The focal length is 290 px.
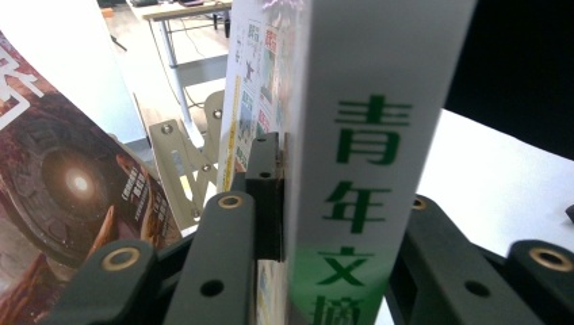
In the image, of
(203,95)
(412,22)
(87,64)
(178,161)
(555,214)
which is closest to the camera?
(412,22)

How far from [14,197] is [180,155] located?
0.138 metres

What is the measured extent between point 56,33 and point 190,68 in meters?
0.656

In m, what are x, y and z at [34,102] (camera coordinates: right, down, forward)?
(-0.161, -0.038, 0.186)

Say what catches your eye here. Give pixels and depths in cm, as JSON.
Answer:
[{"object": "glowing disc", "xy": [75, 183], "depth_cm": 18.3}]

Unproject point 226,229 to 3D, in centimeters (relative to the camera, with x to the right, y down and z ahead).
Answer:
(-1.3, 1.5, 6.5)

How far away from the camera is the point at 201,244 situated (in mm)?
60

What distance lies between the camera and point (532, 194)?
37.1 cm

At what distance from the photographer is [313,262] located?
0.198 ft

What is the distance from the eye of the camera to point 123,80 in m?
1.494

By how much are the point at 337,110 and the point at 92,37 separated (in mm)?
1665

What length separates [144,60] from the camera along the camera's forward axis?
3130mm

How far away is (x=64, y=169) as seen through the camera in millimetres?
181

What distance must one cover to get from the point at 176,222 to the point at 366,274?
10.91 inches

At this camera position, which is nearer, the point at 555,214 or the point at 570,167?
the point at 555,214

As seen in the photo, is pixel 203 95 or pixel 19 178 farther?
pixel 203 95

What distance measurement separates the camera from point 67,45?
1294mm

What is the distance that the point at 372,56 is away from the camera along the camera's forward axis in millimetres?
41
